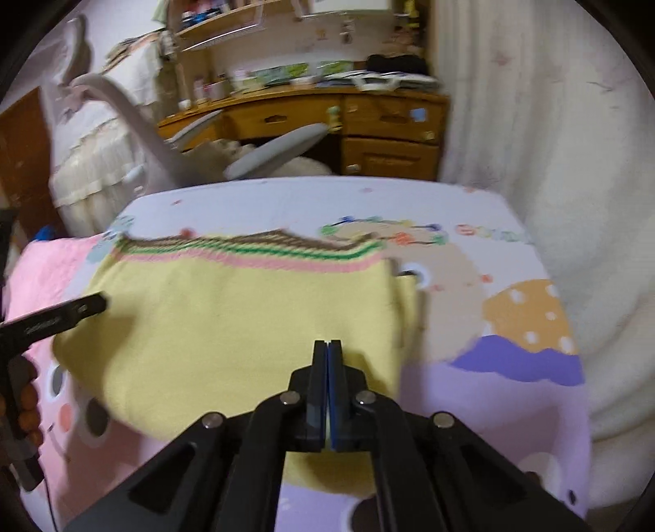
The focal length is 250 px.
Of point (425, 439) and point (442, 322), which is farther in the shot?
point (442, 322)

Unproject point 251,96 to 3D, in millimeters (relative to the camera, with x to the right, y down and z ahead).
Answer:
(-283, -685, 705)

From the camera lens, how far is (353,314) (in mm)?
156

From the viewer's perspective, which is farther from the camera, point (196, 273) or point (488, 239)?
point (488, 239)

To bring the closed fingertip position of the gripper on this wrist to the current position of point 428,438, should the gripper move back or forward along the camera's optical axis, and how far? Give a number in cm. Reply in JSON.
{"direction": "back", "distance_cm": 6.7}

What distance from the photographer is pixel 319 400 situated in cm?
7.8

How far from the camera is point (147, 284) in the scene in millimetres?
177

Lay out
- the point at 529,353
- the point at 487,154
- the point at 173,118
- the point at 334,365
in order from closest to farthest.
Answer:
the point at 334,365 → the point at 529,353 → the point at 487,154 → the point at 173,118

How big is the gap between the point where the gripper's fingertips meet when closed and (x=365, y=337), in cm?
2.5

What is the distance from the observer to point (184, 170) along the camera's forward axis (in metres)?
0.388

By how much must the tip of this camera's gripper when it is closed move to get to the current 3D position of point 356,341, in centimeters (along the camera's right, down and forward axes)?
(1.5, -0.2, 1.2)

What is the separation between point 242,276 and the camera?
184mm

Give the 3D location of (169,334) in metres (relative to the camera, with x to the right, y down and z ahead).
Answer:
(-0.109, 0.036, 0.144)

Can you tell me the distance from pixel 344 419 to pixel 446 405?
0.108 metres

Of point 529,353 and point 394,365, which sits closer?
point 394,365

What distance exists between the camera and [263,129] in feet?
2.592

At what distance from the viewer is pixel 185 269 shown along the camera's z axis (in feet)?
0.598

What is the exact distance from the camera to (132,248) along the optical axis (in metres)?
0.228

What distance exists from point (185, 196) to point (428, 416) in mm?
433

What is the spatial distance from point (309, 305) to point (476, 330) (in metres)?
0.133

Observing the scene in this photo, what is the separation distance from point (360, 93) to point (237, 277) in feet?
2.549

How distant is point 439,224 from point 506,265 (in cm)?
8.8

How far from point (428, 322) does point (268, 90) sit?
104.7cm

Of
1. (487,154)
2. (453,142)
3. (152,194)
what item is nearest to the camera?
(152,194)

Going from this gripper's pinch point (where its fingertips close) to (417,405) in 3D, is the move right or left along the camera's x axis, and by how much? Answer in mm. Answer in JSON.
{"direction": "right", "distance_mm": 57}

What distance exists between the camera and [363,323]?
0.490 ft

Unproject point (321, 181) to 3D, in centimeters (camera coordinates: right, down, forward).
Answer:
(-1.0, -14.0, 33.0)
